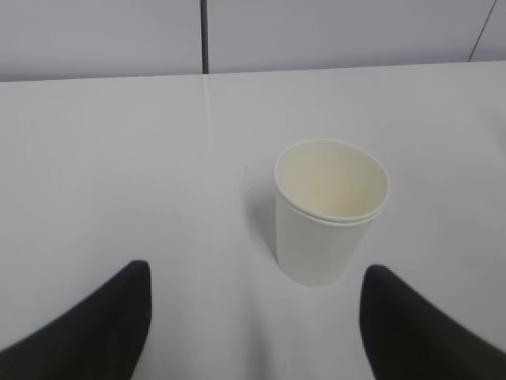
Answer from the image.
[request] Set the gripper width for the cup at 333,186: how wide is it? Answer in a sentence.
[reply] The real width of the cup at 333,186 is roughly 2.4 inches.
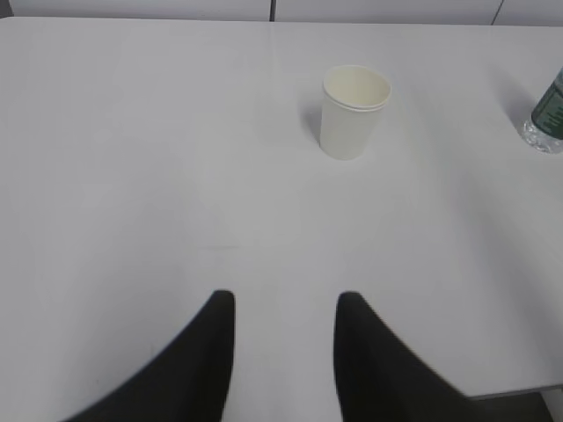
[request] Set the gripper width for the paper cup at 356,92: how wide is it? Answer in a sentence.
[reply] The real width of the paper cup at 356,92 is roughly 2.3 inches.
